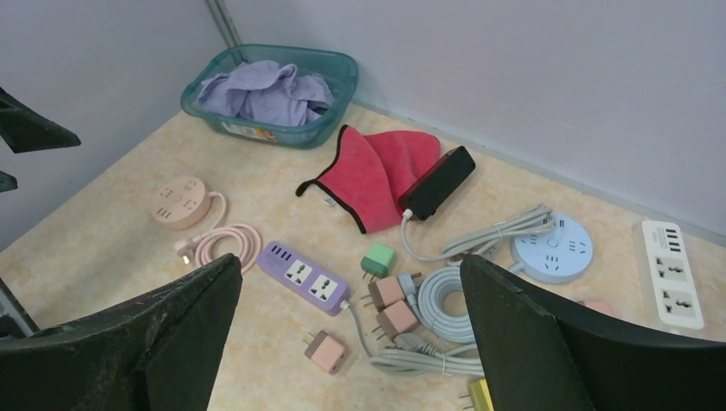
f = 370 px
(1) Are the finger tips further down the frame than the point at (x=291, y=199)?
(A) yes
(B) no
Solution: (A)
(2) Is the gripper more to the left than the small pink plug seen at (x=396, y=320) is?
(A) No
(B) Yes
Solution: (B)
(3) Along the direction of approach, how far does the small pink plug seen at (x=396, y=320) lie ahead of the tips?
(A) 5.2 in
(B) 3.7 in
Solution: (A)
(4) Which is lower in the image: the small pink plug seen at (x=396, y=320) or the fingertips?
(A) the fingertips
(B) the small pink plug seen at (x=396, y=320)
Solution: (B)
